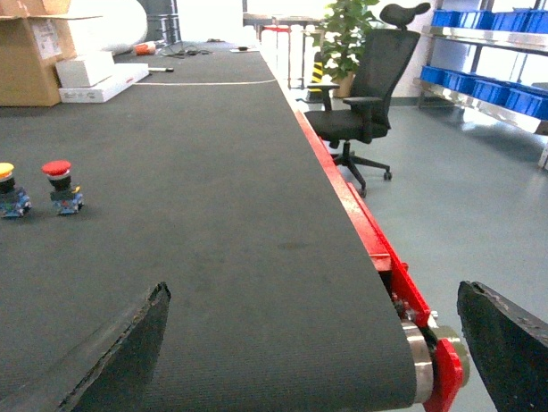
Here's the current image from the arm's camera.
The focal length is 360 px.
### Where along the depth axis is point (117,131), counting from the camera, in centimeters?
Somewhere near 94.1 centimeters.

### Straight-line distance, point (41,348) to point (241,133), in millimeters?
My estimate is 686 millimeters.

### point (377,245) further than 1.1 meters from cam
No

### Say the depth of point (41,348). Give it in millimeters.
350 millimeters from the camera.

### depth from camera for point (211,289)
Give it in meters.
Looks like 0.420 meters.

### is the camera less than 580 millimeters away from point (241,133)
No

